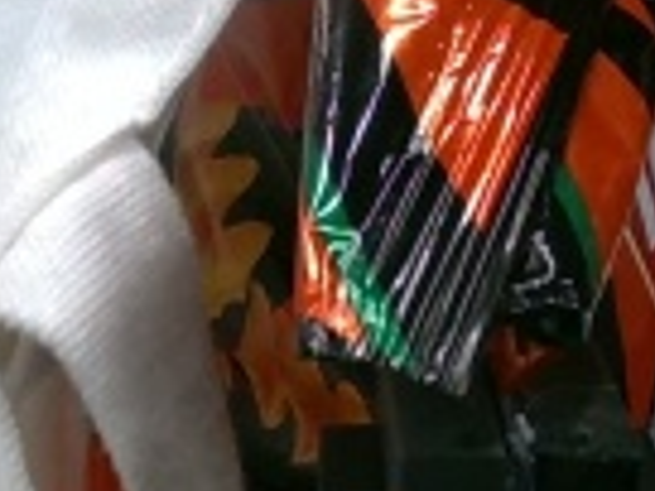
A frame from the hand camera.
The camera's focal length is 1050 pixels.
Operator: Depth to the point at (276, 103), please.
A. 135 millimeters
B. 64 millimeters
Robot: A
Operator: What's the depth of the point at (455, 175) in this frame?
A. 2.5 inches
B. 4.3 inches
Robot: B
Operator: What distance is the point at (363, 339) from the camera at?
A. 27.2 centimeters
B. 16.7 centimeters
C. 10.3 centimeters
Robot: C
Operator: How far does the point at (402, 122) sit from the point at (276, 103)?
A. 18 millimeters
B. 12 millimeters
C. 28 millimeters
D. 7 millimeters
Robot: C
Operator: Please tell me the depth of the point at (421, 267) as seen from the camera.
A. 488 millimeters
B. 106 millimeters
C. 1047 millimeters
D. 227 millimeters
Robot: B
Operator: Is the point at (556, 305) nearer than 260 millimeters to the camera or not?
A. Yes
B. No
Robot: A
